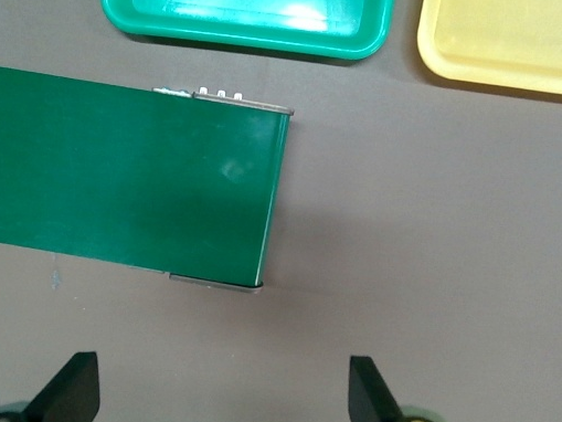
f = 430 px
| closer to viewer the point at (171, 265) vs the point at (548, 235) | the point at (171, 265) |
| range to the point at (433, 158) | 41.9 cm |
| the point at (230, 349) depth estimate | 45.9 cm |
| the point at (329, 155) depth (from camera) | 41.7 cm |
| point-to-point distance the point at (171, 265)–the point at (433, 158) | 26.5 cm |
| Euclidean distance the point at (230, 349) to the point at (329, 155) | 23.1 cm |
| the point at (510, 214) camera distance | 43.1 cm |
